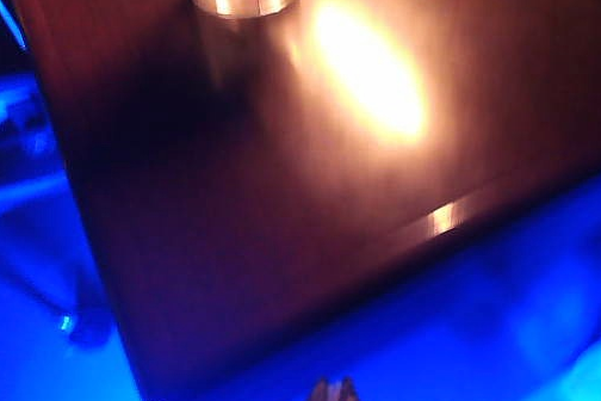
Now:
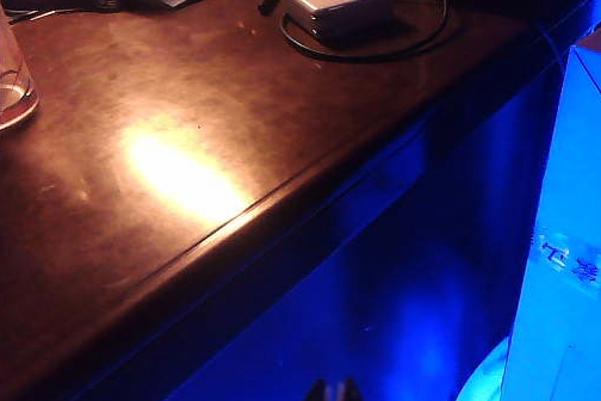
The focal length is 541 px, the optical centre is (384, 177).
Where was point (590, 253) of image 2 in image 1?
out of view
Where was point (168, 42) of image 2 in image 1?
out of view
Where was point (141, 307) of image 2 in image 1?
[404, 272]
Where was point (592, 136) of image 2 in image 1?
out of view
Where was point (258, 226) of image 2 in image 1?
[528, 209]
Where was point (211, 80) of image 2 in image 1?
[475, 3]
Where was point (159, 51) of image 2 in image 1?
out of view
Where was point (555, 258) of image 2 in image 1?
out of view
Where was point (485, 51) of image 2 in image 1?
out of view
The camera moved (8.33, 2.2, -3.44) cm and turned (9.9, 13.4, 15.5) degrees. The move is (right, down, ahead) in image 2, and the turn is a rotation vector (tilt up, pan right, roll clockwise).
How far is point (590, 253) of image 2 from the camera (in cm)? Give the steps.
Match in image 1: out of view, so can't triangulate
Depth ≈ 44.6 cm
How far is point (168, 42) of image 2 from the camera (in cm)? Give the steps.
Match in image 1: out of view, so can't triangulate
Depth ≈ 49.0 cm
